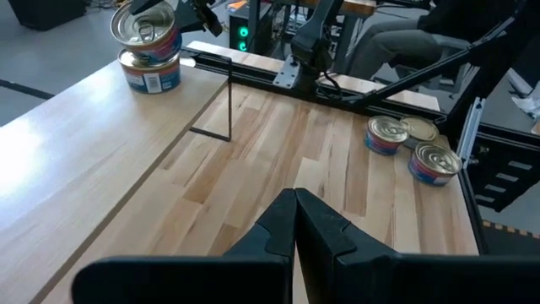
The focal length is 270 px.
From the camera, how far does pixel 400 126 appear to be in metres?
0.594

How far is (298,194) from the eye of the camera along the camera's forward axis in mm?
97

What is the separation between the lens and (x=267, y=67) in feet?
2.605

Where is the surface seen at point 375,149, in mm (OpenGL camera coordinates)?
(222, 11, -581)

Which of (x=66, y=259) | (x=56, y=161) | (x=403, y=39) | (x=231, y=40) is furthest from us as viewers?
(x=231, y=40)

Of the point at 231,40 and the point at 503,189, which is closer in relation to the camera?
the point at 503,189

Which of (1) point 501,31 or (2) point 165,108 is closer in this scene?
(2) point 165,108

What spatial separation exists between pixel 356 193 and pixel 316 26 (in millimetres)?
365

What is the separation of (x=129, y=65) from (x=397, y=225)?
487 mm

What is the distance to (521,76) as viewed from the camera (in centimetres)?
270.6

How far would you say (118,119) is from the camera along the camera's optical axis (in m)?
0.359

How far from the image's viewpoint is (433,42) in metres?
1.681

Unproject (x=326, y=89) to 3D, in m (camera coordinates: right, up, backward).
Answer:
(0.145, 0.168, -0.714)

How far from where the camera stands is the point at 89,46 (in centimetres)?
249.9

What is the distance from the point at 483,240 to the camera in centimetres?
45.2

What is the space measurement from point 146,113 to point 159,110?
18 mm

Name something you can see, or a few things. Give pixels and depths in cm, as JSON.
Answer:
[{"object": "tin", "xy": [153, 74], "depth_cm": 38.7}]

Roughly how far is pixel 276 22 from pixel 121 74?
2.155 metres
